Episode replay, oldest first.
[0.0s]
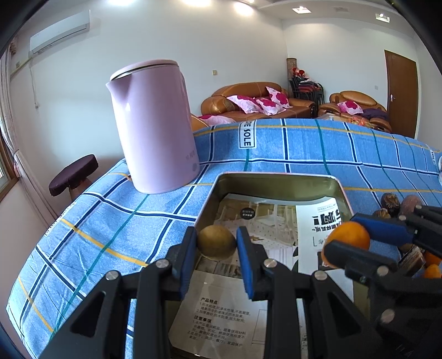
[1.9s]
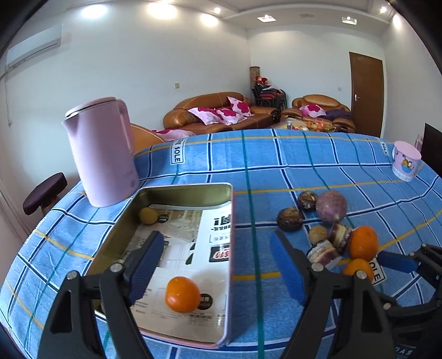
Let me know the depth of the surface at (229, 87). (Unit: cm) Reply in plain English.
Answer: Measured from the camera, the surface at (229, 87) is 310.8 cm away.
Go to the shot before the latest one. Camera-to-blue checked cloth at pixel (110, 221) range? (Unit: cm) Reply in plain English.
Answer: The distance from the camera to the blue checked cloth at pixel (110, 221) is 22.1 cm.
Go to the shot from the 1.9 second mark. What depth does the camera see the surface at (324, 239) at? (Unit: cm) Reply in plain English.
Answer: The camera is separated from the surface at (324, 239) by 15.2 cm.
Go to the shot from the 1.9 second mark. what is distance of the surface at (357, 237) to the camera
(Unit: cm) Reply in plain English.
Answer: Along the camera's viewing axis, the surface at (357, 237) is 13.8 cm out.
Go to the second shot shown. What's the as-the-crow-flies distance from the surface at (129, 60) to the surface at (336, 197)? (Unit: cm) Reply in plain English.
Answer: A string stretched from the surface at (129, 60) to the surface at (336, 197) would measure 255.3 cm.
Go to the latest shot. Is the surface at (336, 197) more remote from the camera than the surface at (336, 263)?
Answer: yes
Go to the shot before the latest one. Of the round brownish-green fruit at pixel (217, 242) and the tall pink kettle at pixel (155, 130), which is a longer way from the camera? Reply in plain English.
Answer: As for the round brownish-green fruit at pixel (217, 242) and the tall pink kettle at pixel (155, 130), the farther away is the tall pink kettle.
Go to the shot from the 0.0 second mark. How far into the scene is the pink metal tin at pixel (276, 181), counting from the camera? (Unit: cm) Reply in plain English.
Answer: The pink metal tin at pixel (276, 181) sits 19.3 cm from the camera.
